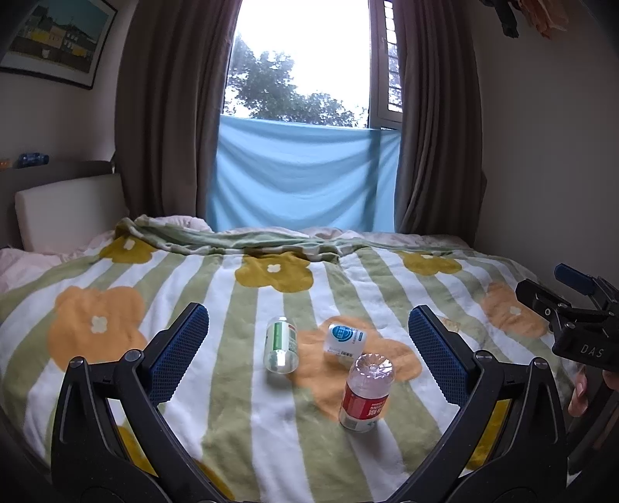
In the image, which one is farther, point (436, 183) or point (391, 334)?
point (436, 183)

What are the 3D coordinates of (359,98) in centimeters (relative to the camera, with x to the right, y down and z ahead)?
(29.4, -82.4, 120.3)

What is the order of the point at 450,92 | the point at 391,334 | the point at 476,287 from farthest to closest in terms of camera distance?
the point at 450,92 → the point at 476,287 → the point at 391,334

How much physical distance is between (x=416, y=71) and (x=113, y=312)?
1544 millimetres

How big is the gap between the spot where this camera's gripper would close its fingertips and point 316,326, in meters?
0.406

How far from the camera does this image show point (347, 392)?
0.260 metres

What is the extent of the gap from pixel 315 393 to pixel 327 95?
4.475 ft

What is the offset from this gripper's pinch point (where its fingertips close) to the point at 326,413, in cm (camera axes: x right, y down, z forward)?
(2.6, 22.6, 16.0)

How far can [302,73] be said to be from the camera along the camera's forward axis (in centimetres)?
112.0

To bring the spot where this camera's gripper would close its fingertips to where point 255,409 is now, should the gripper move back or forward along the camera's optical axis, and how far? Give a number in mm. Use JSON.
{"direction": "forward", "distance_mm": 153}

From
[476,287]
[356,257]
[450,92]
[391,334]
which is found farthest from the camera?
[450,92]

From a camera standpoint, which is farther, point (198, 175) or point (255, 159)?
point (255, 159)

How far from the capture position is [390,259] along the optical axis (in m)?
0.820

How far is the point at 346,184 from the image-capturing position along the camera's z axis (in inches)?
50.87

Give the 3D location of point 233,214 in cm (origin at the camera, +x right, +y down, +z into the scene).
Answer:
(-38.5, -13.2, 117.9)

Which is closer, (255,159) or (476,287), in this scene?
(476,287)

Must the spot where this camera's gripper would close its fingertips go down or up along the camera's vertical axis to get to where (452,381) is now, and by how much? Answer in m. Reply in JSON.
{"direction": "down", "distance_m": 0.018}

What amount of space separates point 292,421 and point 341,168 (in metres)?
1.203

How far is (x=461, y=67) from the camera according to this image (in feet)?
2.856

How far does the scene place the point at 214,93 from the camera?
3.124 ft

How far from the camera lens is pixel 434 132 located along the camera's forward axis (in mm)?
1029

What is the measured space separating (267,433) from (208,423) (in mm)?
85

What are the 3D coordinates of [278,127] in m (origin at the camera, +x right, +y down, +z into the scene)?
(-0.160, -0.589, 1.152)

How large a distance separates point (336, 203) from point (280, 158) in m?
0.390

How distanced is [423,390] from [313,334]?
25.5cm

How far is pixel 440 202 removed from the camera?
1.185 meters

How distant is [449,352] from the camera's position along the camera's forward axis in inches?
2.80
